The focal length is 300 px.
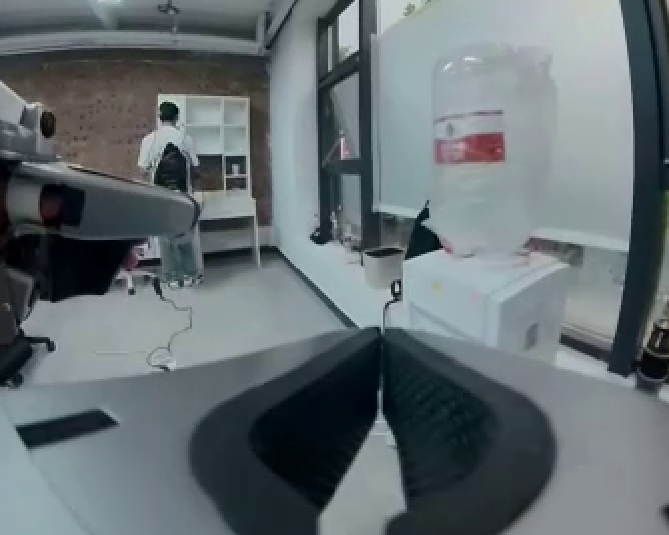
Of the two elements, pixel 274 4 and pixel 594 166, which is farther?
pixel 274 4

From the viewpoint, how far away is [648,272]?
24.23 inches

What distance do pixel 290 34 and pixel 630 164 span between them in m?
3.02

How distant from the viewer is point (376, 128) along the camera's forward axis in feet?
6.24

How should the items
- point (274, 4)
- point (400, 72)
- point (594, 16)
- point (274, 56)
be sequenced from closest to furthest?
1. point (594, 16)
2. point (400, 72)
3. point (274, 4)
4. point (274, 56)

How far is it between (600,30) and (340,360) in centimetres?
123.5

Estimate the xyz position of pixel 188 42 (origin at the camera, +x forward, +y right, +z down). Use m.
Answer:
(2.603, -1.727, -2.305)

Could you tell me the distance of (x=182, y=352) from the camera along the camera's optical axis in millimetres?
1864

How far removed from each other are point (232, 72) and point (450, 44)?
2.92 metres

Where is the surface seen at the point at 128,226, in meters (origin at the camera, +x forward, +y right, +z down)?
(0.161, -0.118, -0.017)

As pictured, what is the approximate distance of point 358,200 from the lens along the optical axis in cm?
241.1

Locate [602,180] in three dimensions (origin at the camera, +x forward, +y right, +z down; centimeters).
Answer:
(74.0, 89.1, -23.8)

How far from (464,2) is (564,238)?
47.78 inches

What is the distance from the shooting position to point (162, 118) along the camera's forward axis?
7.658 feet

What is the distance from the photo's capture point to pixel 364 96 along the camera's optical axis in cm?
184.7

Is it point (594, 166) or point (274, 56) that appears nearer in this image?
point (594, 166)

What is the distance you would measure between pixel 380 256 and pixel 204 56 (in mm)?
3224

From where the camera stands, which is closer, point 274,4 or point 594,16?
point 594,16

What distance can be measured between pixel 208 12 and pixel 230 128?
4.469 ft

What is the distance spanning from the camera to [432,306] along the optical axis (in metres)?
0.66

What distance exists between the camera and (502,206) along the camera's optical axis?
0.51 m

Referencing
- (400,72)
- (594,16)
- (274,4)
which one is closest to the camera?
(594,16)

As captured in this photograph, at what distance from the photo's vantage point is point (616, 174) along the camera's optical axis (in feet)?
2.26
